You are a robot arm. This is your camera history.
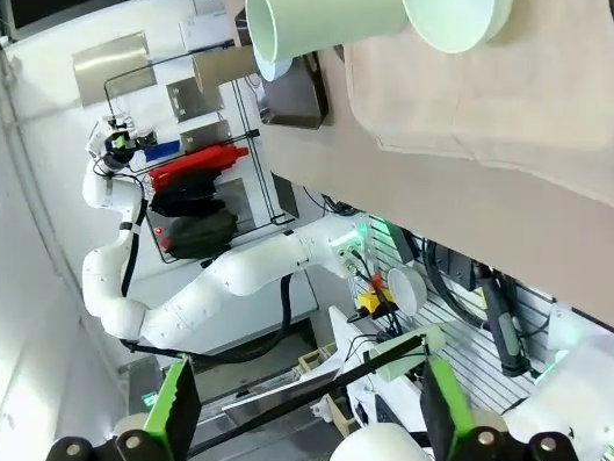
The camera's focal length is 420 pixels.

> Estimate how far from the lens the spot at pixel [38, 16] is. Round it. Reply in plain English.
Maybe 3.2 m.
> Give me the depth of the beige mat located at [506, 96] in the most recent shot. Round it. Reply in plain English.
Approximately 0.3 m.
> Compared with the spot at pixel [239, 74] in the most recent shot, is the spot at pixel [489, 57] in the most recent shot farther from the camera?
No.
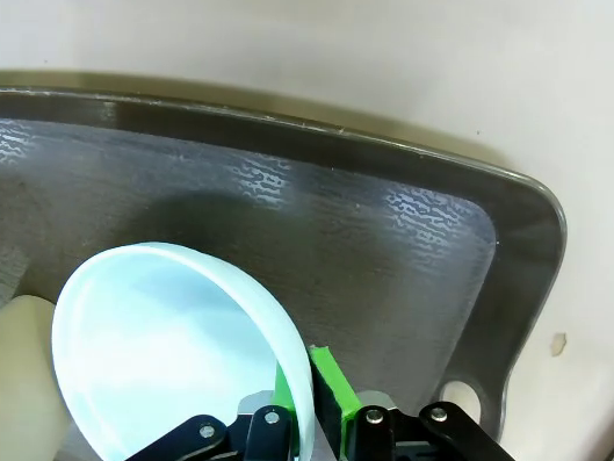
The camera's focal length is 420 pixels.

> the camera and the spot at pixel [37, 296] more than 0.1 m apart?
Yes.
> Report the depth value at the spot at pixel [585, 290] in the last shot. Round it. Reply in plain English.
It's roughly 0.2 m from the lens.
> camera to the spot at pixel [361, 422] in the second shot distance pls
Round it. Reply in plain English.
Looks like 0.1 m.
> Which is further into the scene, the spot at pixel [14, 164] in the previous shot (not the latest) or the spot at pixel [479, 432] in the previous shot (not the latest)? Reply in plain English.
That's the spot at pixel [14, 164] in the previous shot (not the latest).
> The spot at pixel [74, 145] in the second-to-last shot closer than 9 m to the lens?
Yes.
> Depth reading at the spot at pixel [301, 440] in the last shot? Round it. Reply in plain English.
Depth: 0.1 m.
